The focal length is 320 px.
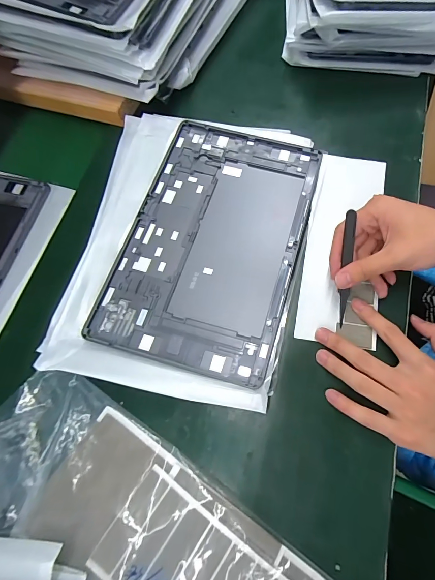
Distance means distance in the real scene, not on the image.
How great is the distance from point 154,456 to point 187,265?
0.169m

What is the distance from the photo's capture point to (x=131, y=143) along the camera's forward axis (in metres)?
0.374

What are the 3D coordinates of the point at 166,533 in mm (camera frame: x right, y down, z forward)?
(-34, 184, 279)

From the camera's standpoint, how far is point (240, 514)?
0.927 ft

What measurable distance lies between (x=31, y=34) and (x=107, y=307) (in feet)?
1.018

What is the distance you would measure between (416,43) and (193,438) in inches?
19.71

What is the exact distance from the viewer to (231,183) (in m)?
0.341

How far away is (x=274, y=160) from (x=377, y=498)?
33.4 centimetres

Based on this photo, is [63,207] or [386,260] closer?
[386,260]

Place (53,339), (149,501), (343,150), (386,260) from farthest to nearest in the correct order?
(343,150) → (53,339) → (149,501) → (386,260)

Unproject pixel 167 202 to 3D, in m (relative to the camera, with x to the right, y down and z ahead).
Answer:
(-0.049, -0.097, 0.346)

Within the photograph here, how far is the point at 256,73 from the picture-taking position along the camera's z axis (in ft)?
1.342

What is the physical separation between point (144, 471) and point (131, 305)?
140 millimetres

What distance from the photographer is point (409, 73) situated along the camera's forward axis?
0.364 m

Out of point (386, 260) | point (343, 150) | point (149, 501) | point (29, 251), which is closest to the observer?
point (386, 260)

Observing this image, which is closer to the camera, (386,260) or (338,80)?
(386,260)

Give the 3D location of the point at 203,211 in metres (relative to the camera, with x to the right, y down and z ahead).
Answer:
(-0.011, -0.085, 0.335)

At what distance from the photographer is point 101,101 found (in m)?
0.399

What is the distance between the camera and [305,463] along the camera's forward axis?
282 millimetres

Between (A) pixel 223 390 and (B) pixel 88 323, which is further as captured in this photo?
(B) pixel 88 323

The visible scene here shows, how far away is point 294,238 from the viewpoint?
30.7 cm

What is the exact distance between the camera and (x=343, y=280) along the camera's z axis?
27.8 centimetres

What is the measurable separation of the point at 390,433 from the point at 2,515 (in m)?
0.321
